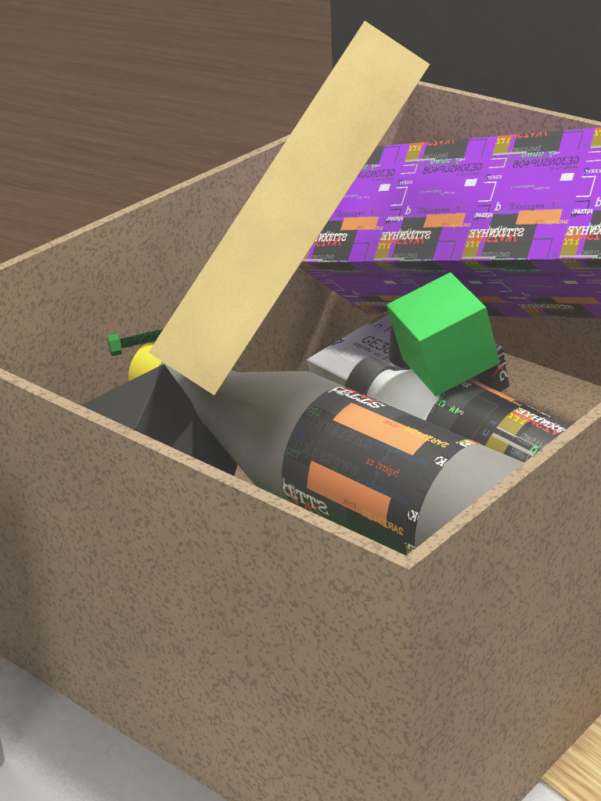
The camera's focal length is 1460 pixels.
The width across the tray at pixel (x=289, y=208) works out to 3cm.
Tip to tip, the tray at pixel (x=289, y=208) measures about 16cm.
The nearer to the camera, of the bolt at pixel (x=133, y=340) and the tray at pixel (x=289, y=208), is the tray.
